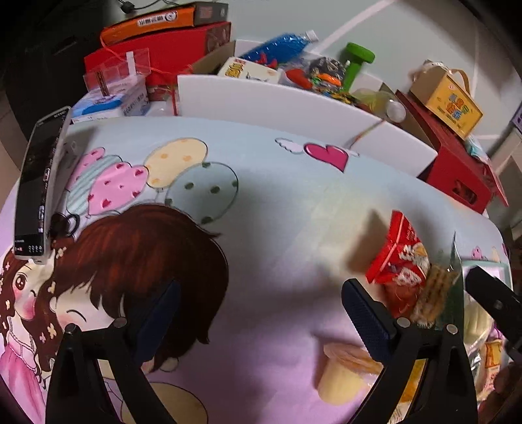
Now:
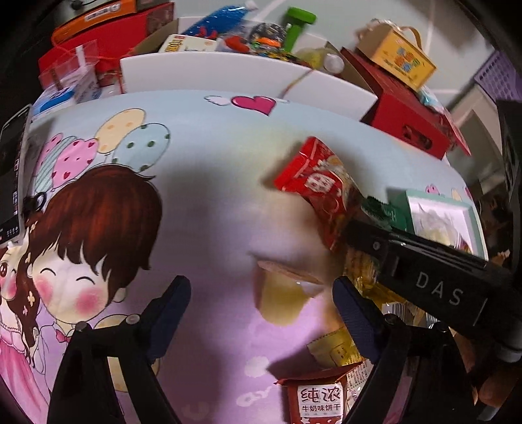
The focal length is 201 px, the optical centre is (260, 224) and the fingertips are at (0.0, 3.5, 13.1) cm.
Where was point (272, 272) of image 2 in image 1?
[335, 361]
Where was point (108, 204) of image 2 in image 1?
[159, 258]
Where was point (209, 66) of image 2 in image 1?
[277, 102]
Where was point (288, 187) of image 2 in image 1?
[378, 280]
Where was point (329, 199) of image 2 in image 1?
[407, 290]
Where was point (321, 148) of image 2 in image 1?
[407, 230]
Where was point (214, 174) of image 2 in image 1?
[289, 242]
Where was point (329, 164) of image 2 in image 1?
[414, 253]
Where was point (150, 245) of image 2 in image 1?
[210, 317]
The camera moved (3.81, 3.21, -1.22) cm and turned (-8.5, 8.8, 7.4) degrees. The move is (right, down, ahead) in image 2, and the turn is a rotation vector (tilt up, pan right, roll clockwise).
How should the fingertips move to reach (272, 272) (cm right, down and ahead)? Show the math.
In image 1: (335, 361)
Lens distortion: too large to triangulate
Depth by eye ~ 13.1 cm
Right of the camera = (x - centre x) * depth / focal length = (272 - 260) * 13.1 / 201 = 0.8 cm
Down from the camera = (y - centre y) * depth / focal length = (272 - 224) * 13.1 / 201 = 3.1 cm
From the fingertips = (right, down, depth) - fingertips = (0.8, 3.1, 13.1) - (0.0, 3.5, 13.1) = (0.8, -0.4, 0.0) cm
Would the fingertips close on that exact spot? yes
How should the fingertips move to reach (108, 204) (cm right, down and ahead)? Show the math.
In image 1: (159, 258)
Lens distortion: too large to triangulate
Depth by eye ~ 13.2 cm
Right of the camera ~ -12.7 cm
Down from the camera ~ -1.6 cm
From the fingertips = (right, down, depth) - fingertips = (-12.7, -1.6, 13.2) - (0.0, 3.5, 13.1) = (-12.7, -5.1, 0.1) cm
Would the fingertips close on that exact spot? no
